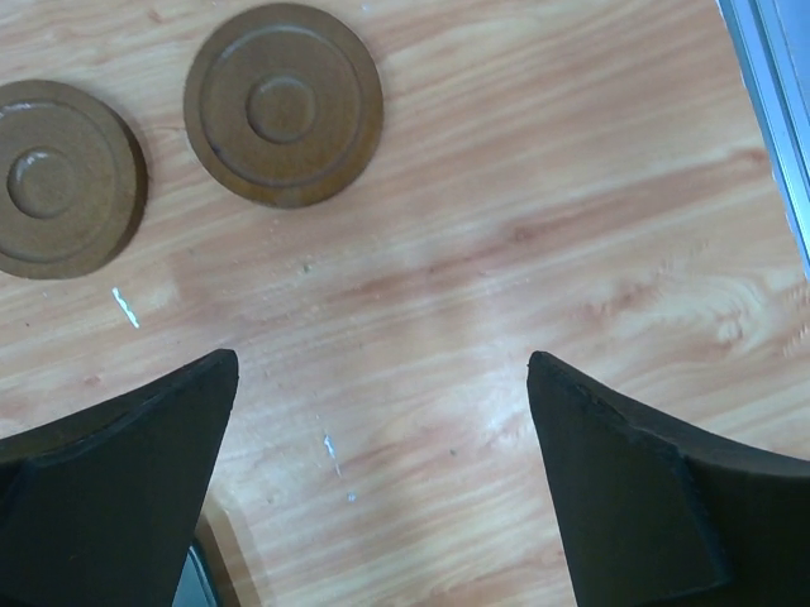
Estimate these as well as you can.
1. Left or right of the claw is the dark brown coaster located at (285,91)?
left
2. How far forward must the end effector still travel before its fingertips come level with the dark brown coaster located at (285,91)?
7.1 in
